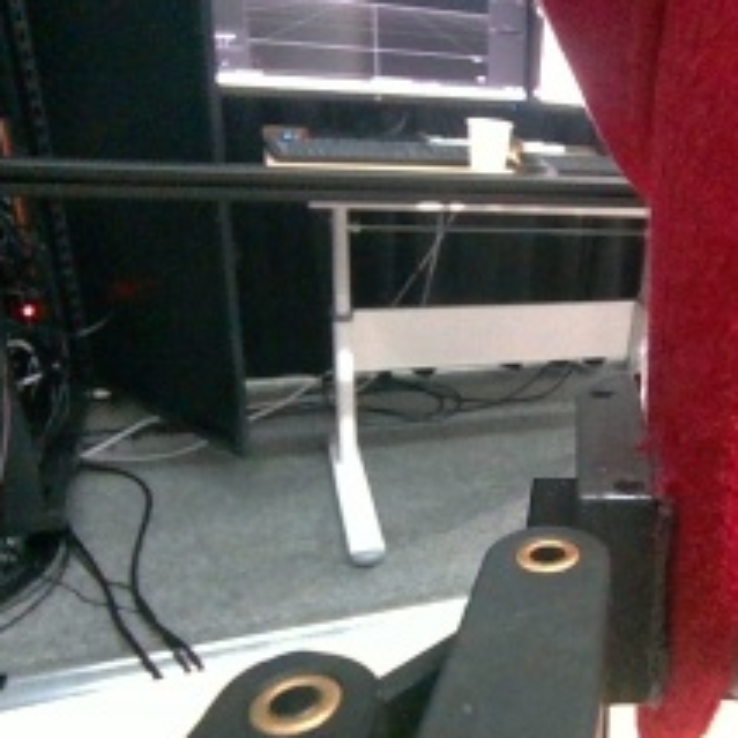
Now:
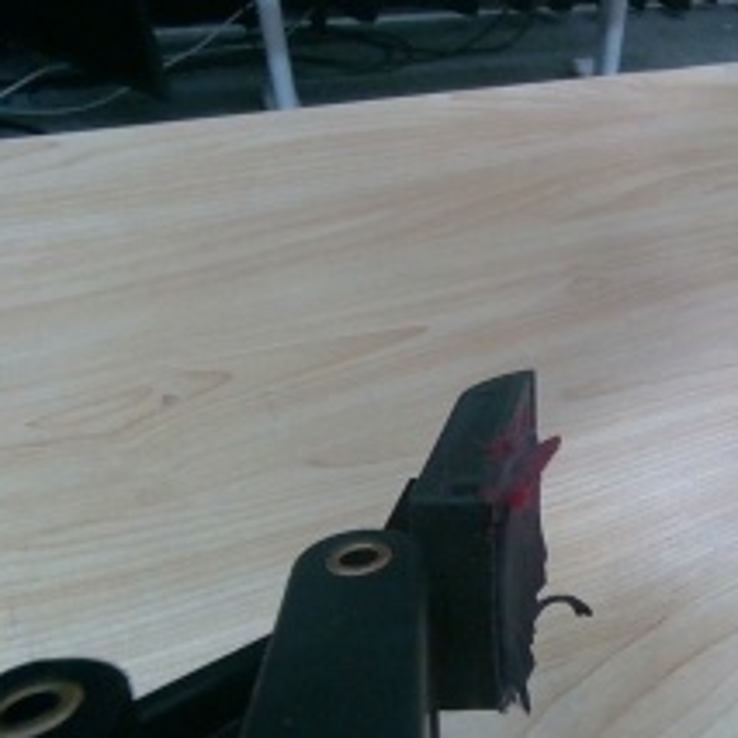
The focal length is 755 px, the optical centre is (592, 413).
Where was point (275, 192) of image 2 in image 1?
hidden
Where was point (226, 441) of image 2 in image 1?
out of view
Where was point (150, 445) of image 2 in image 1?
out of view
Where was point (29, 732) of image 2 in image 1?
on the gripper
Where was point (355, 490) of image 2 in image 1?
out of view
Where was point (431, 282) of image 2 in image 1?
out of view
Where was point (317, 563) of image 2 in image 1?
on the gripper
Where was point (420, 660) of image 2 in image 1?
on the gripper
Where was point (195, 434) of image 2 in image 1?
out of view
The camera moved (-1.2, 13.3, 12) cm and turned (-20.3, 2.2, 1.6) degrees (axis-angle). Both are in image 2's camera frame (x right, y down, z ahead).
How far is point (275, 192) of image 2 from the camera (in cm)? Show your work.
Match in image 1: hidden, so can't triangulate
Depth ≈ 34.6 cm
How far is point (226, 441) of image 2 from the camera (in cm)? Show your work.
Match in image 1: out of view, so can't triangulate
Depth ≈ 24.5 cm
